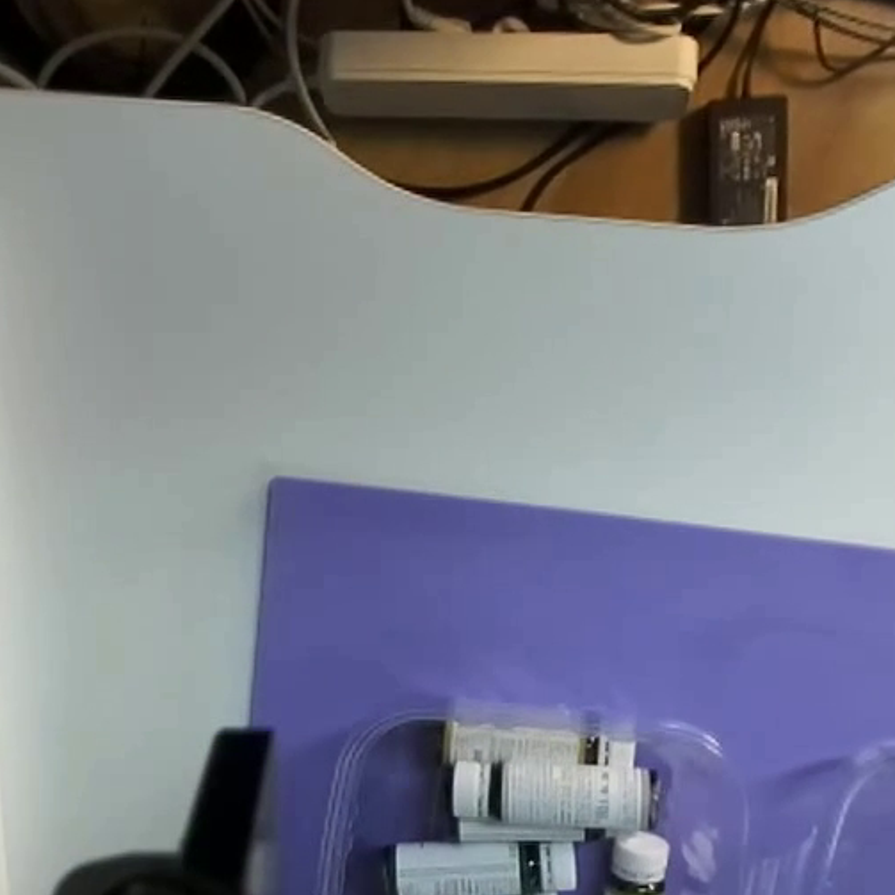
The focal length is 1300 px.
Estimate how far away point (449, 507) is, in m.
0.515
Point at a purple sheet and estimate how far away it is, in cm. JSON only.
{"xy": [787, 643], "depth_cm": 51.6}
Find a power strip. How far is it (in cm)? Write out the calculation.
Position in the image: (392, 73)
Opposite edges: (317, 72), (696, 79)
Size in the image = sqrt((696 - 317)^2 + (79 - 72)^2) = 379 px
True size: about 31.7 cm
Depth = focal length * true size / size in the image = 1300 * 31.7 / 379 = 108.7 cm
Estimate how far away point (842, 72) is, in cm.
115.0
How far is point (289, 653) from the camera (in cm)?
53.6
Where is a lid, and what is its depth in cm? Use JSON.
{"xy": [637, 856], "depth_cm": 52.1}
